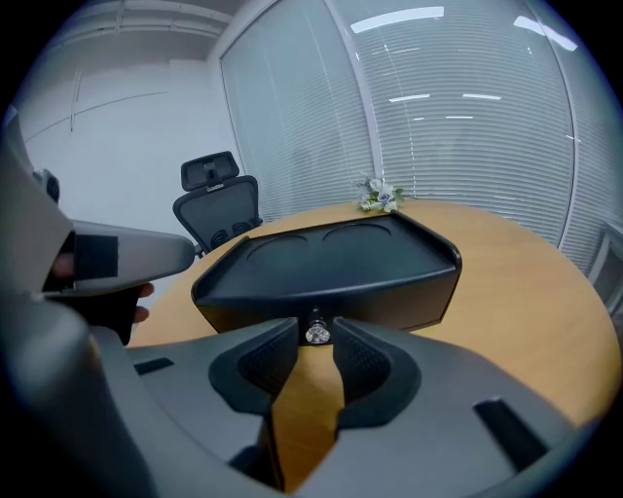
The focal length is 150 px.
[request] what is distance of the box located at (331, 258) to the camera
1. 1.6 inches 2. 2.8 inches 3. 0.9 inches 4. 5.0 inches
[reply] 4.
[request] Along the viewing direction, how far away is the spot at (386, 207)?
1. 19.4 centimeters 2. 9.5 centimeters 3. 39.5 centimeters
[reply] 3.
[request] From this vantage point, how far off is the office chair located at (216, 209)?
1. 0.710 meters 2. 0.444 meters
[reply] 1.
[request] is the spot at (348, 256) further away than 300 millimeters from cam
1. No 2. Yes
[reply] 1.
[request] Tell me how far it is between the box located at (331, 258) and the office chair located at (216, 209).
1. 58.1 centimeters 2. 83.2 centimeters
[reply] 2.
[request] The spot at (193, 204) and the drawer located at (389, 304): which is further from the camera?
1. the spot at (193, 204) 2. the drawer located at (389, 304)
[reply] 1.
